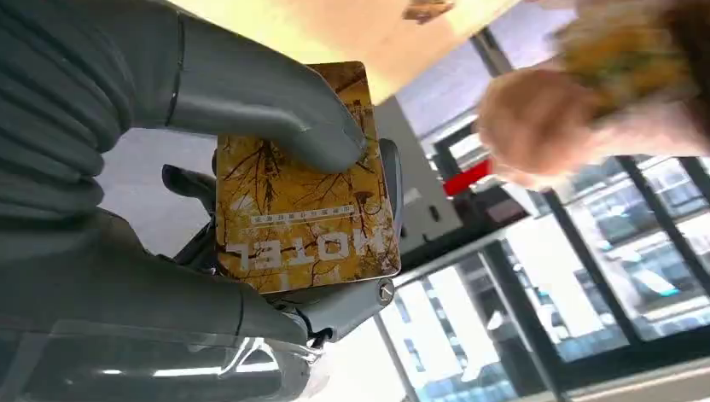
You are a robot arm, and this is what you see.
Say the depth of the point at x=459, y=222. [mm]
945 millimeters.
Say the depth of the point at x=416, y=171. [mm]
1028 millimeters.
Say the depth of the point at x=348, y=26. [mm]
427 millimeters.
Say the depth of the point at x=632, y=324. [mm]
2766 millimeters.
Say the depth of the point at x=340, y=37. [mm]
436 millimeters.
